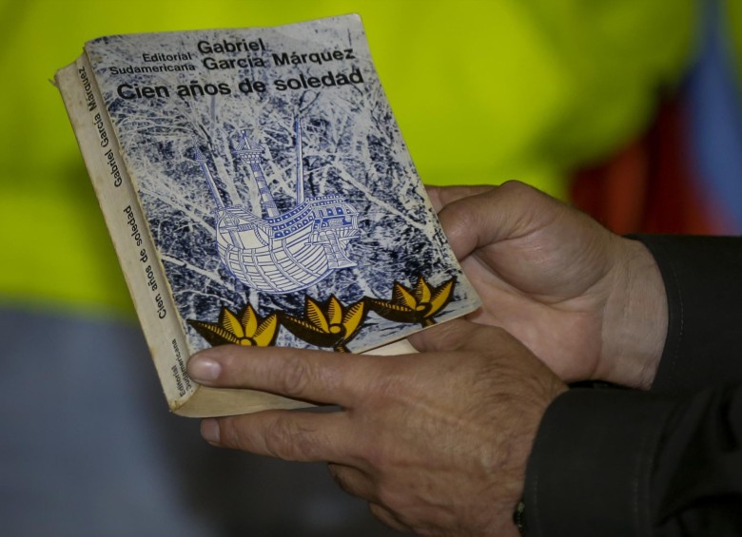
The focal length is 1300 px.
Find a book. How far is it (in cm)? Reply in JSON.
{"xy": [260, 198], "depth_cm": 63.2}
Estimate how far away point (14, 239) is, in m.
0.860
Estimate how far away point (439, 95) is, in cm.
86.4
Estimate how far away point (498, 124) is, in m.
0.881
